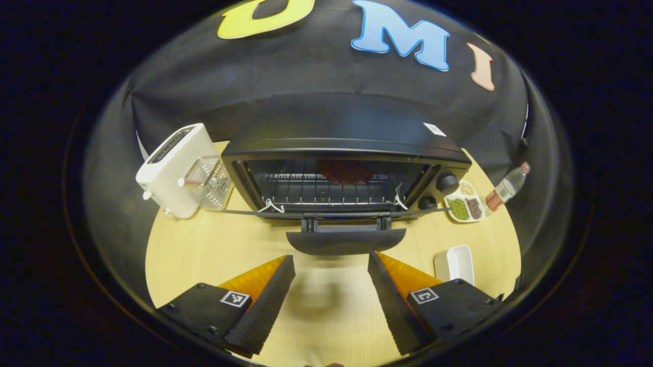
Prompt: Can you tell how much farther the camera is from point (249, 81) than from point (421, 279)?
Response: about 0.264 m

Prompt: What's the distance to point (378, 93) from the camera position?
Response: about 0.406 m

Prompt: Can you measure point (325, 150) to point (411, 273)?
Response: about 0.154 m

Prompt: Say how far point (416, 95) is from point (249, 81).
Response: about 0.526 m

Prompt: Does the gap between the lens and point (416, 95) exceed 0.16 m? (Y/N)
Response: Y

